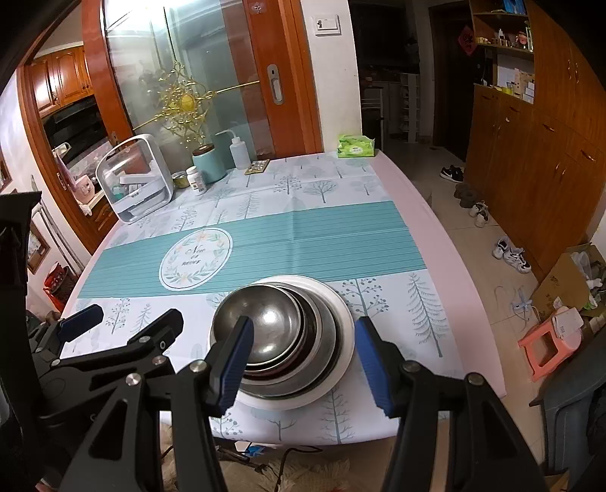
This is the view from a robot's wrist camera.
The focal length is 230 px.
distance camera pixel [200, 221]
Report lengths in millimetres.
616 mm
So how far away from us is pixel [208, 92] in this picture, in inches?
26 in
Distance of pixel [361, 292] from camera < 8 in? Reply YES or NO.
NO
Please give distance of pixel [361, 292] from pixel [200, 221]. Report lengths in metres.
0.49 m
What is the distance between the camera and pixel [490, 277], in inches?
44 in
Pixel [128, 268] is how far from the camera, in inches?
21 in
